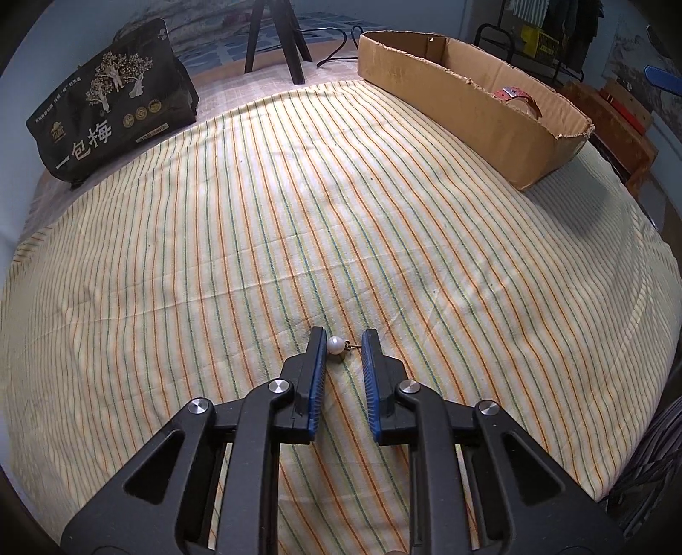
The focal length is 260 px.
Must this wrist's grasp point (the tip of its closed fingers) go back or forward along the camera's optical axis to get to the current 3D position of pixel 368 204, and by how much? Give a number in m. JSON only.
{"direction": "forward", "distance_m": 0.035}

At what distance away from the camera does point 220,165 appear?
19.1 cm

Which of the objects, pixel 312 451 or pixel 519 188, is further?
pixel 519 188

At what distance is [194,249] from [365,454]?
155 millimetres

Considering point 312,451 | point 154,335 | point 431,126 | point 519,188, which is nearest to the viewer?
point 312,451

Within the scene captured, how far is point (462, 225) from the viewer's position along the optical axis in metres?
0.159

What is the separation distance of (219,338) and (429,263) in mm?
124

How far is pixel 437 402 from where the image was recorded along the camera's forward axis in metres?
0.069

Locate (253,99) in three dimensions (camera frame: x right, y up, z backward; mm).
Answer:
(-105, 202, -254)

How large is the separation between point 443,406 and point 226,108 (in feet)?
1.114

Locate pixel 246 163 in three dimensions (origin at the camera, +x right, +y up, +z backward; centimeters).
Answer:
(-7.6, 8.5, -19.0)

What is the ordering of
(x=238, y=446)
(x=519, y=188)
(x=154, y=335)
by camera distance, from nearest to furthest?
(x=238, y=446)
(x=154, y=335)
(x=519, y=188)

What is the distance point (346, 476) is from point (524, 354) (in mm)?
116

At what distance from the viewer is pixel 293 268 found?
0.145 metres

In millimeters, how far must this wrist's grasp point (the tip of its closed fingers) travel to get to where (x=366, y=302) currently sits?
23

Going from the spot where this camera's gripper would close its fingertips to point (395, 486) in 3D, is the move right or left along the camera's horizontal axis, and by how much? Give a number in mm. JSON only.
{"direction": "right", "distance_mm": 26}

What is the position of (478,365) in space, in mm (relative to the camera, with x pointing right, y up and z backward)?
(71, -50, -117)

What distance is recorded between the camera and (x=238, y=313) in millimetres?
133

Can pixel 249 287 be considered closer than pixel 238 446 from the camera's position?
No

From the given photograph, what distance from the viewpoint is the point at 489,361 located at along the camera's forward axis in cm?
11.8

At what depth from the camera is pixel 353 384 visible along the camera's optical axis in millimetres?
116

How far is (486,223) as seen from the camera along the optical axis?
0.160 metres

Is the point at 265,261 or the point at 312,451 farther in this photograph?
the point at 265,261

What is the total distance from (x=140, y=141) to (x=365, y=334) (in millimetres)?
336

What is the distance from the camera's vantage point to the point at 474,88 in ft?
0.485

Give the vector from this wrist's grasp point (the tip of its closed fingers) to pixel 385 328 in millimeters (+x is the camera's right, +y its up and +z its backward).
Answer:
(22, 5, 1)

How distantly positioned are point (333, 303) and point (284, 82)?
1.019 feet
